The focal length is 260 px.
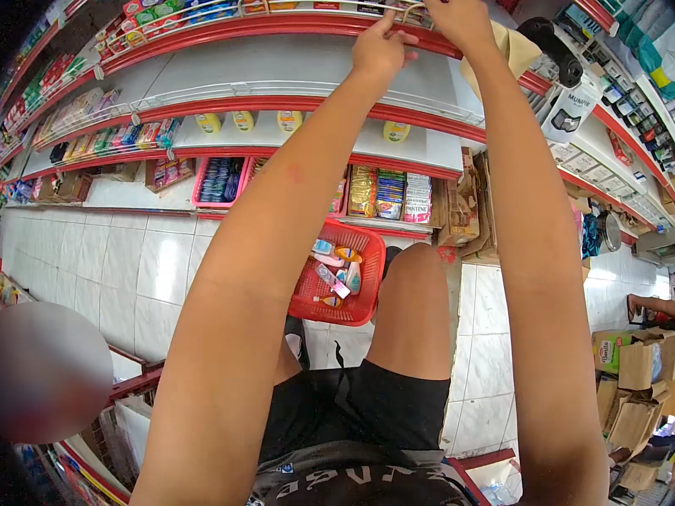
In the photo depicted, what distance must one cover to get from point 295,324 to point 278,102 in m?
0.71

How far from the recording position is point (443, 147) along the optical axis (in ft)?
2.21

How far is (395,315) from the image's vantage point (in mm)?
400

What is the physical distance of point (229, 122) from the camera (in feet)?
2.13

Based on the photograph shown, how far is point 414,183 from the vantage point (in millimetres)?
886

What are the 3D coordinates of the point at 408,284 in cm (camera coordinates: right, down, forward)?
(11.3, 5.1, 40.0)

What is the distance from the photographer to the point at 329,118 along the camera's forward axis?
20.7 cm

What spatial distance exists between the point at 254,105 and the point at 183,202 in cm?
59.2

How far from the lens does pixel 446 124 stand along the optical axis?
45.7 cm

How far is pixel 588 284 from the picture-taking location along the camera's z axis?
3.445 feet

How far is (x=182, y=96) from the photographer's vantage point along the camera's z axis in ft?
1.35

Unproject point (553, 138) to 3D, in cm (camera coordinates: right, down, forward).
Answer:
(53.4, -29.4, 42.9)

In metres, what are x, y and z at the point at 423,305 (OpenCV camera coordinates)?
(0.133, 0.083, 0.384)

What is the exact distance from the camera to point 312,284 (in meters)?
0.95
